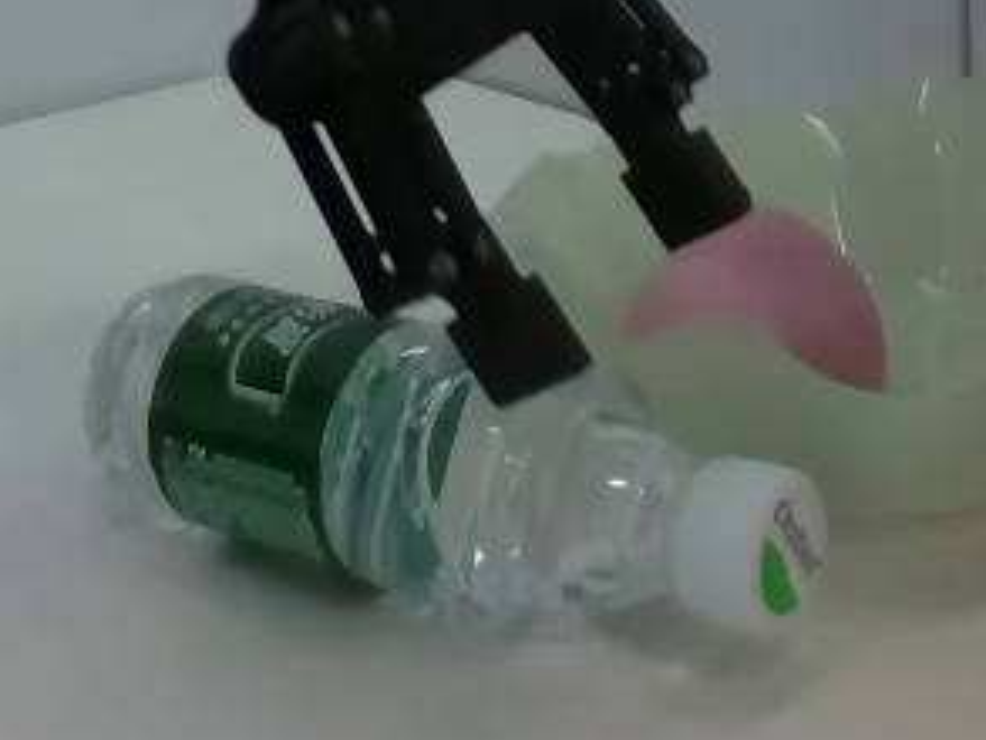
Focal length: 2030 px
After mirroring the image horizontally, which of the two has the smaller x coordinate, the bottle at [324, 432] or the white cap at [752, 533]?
The white cap
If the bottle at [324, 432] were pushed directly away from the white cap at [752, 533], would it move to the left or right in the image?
Left
